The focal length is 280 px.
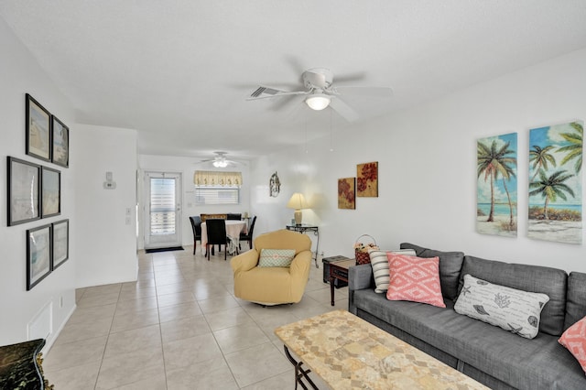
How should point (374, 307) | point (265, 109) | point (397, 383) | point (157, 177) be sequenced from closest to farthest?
point (397, 383) → point (374, 307) → point (265, 109) → point (157, 177)

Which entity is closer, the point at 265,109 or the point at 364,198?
the point at 265,109

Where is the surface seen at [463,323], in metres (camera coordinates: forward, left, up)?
(2.07, -1.26, -0.95)

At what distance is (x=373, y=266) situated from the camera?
2826mm

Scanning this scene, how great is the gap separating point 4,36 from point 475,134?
3802 millimetres

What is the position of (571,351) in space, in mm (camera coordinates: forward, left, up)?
(1587, -1577, -883)

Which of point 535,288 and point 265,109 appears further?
point 265,109

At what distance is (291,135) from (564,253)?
392 cm

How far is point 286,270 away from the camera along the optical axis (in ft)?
11.4

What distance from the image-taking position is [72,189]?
323cm

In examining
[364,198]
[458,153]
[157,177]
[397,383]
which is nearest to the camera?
[397,383]

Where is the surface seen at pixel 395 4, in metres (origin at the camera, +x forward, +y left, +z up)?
(1.62, -0.59, 1.10)

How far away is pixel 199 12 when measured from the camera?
168 cm

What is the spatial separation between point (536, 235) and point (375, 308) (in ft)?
4.84

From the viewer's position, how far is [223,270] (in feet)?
16.8

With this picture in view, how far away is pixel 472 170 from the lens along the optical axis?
2.85m

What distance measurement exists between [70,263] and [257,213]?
525cm

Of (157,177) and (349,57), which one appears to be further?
(157,177)

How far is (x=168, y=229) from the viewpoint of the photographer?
7484mm

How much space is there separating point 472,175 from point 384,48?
5.35 ft

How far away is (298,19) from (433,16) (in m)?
0.83

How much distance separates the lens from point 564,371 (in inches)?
59.2

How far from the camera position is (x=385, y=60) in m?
2.27
